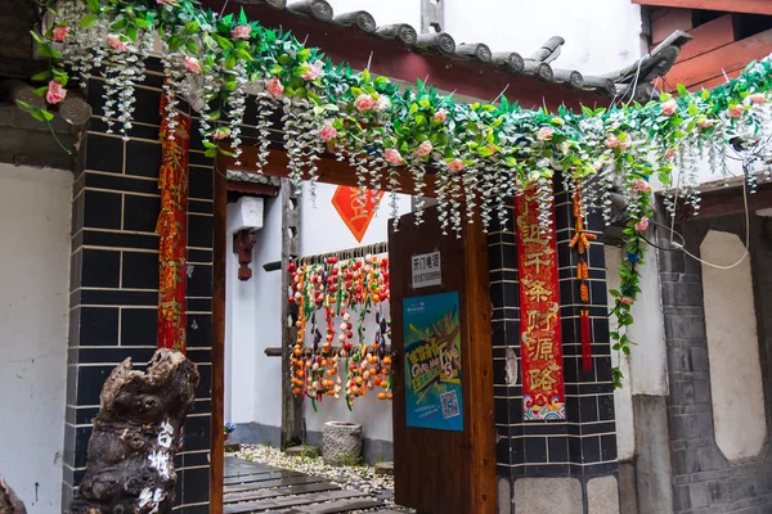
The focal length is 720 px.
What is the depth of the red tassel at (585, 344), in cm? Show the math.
Edge pixels: (584, 309), (587, 371)
Real size ≈ 34.9 cm
Apparent size = √((587 - 584)² + (371 - 309)²) = 62 px
Depth = focal length × real size / apparent size = 720 × 34.9 / 62 = 405.3 cm
